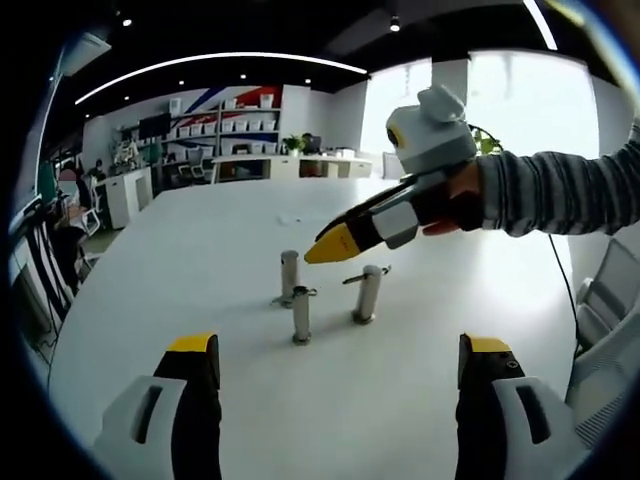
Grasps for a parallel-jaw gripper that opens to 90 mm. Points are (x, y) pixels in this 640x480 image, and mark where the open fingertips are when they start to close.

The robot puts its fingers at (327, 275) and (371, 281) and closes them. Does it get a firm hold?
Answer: No

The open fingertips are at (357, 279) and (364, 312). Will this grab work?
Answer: Yes

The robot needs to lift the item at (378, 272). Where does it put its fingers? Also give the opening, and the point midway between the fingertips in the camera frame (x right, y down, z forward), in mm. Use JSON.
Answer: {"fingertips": [[335, 288], [382, 295]], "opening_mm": 50, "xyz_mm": [27, 49, 214]}

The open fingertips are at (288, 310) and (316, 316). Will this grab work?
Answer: Yes

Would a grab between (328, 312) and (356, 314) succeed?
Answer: No

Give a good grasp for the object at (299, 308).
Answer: [[286, 315], [315, 319]]

